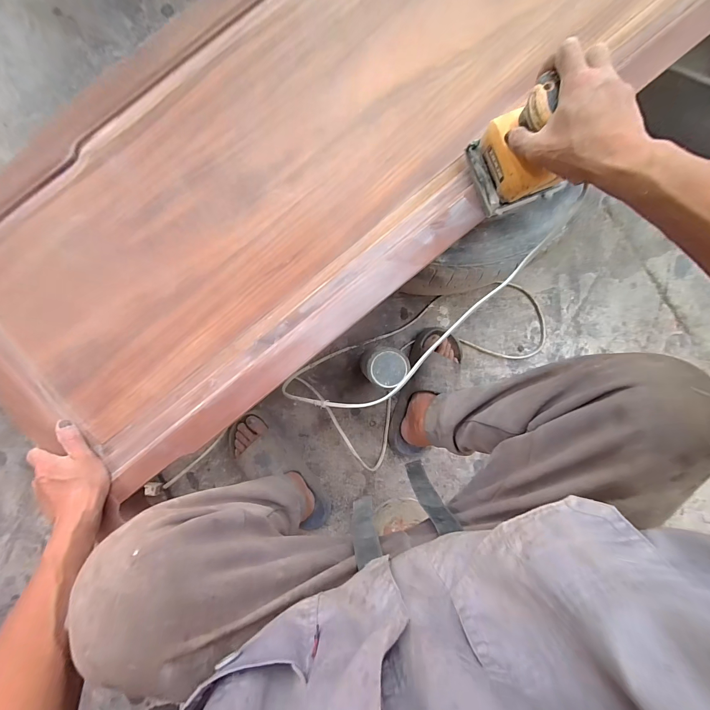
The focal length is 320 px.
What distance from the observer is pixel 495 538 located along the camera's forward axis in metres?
0.223

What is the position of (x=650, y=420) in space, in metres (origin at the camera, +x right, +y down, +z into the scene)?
(0.254, 0.057, 0.277)

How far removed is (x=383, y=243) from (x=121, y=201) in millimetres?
371

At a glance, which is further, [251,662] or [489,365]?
[489,365]

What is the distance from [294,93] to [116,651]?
24.80 inches

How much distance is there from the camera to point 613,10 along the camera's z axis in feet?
1.611

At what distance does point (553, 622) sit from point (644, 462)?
0.610ft

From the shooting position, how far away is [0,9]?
67.9cm

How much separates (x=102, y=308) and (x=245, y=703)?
18.53 inches

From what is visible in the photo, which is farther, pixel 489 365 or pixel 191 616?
pixel 489 365

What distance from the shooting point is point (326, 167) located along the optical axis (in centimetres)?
46.1

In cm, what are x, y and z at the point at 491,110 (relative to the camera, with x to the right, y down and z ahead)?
(20.3, -36.3, 47.8)

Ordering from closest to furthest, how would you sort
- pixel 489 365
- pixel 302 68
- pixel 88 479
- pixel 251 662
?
pixel 251 662 < pixel 88 479 < pixel 302 68 < pixel 489 365

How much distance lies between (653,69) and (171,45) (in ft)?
2.342

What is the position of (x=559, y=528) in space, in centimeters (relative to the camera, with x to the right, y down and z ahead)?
(12.6, 10.7, 19.8)

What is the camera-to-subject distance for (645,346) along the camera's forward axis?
807mm

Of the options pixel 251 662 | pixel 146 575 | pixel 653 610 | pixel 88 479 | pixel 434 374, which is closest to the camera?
pixel 653 610

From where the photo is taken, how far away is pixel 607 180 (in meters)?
0.289

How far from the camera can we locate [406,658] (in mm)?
186

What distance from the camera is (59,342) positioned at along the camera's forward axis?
0.449 meters

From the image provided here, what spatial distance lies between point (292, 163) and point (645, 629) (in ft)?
1.789

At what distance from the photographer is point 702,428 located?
0.860 ft

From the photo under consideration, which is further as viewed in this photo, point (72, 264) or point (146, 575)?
point (72, 264)
